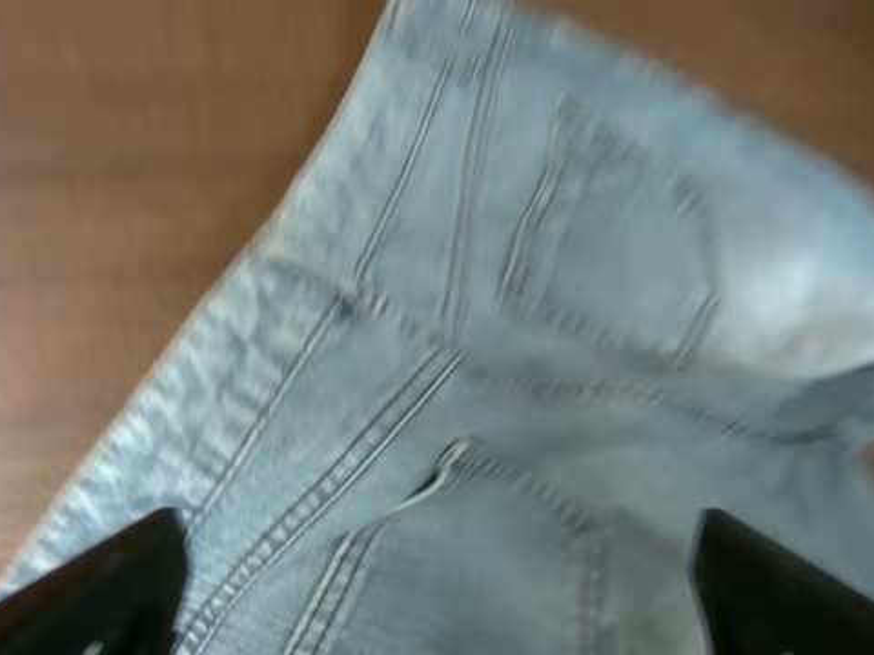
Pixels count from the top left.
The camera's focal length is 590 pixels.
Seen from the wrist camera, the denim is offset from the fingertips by 65 mm to the right.
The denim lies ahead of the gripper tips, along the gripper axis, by 194 mm.
